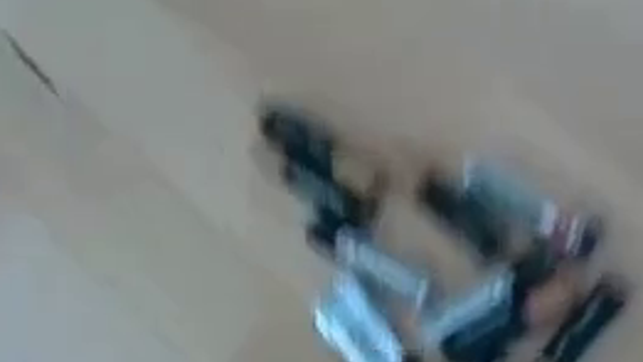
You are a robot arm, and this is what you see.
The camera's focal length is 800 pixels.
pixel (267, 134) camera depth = 26.8 centimetres
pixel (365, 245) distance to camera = 24.9 centimetres
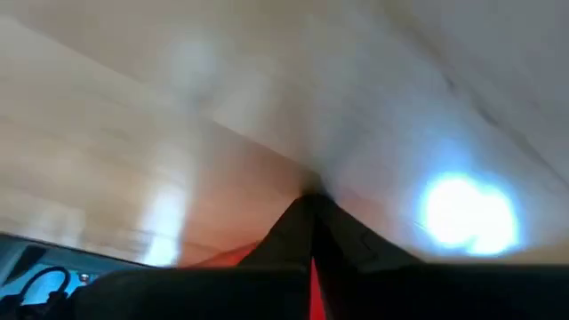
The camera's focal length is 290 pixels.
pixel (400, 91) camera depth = 5.7 centimetres
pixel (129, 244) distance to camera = 21.0 centimetres
